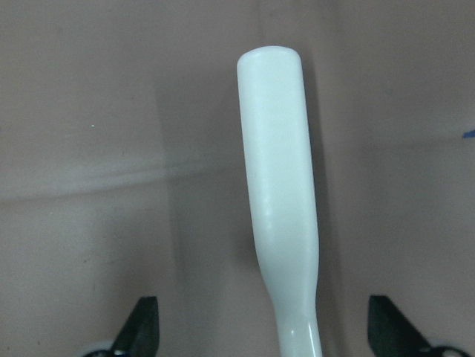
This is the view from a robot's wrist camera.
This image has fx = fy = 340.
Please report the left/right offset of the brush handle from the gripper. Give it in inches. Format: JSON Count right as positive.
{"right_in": 0.4}

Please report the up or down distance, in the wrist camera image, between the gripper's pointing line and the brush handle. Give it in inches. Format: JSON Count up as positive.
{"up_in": 1.9}

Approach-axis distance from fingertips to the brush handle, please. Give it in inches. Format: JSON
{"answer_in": 1.7}

